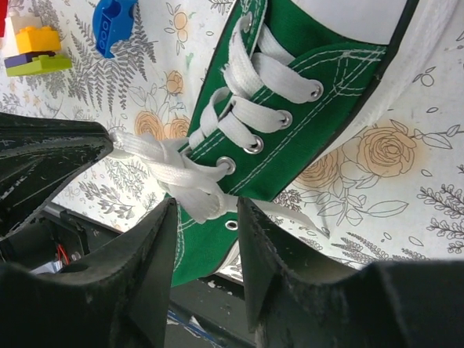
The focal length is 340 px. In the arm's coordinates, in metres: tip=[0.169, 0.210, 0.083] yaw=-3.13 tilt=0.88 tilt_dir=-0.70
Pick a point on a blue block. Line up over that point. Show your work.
Blue block: at (114, 11)
Going straight down, the gripper lands at: (238, 189)
Error right in the image: about -0.155 m
Error up in the image: about 0.090 m
Image right, in the arm's axes = (cos(yaw), sin(yaw)) = (cos(-3.13), sin(-3.13)) = (-1.000, -0.012)
Image up, in the arm's axes = (-sin(yaw), cos(yaw)) = (0.012, -1.000)
Move = error right * image right + error up * image up = -0.155 * (-1.000, -0.012) + 0.090 * (0.012, -1.000) = (0.156, -0.088) m
Target = tip + move = (0.169, 0.210) + (0.156, -0.088) = (0.325, 0.122) m
Distance to move = sqrt(0.156^2 + (-0.088)^2) = 0.179 m
Lined up already (within 0.02 m)? 0.179 >= 0.02, so no
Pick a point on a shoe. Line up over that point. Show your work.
Shoe: at (331, 34)
Going straight down, the gripper lands at: (238, 189)
Error right in the image: about 0.033 m
Error up in the image: about 0.070 m
Image right, in the arm's axes = (cos(yaw), sin(yaw)) = (cos(-3.13), sin(-3.13)) = (-1.000, -0.012)
Image up, in the arm's axes = (-sin(yaw), cos(yaw)) = (0.012, -1.000)
Move = error right * image right + error up * image up = 0.033 * (-1.000, -0.012) + 0.070 * (0.012, -1.000) = (-0.032, -0.070) m
Target = tip + move = (0.169, 0.210) + (-0.032, -0.070) = (0.137, 0.140) m
Distance to move = sqrt((-0.032)^2 + (-0.070)^2) = 0.077 m
Lined up already (within 0.02 m)? 0.077 >= 0.02, so no
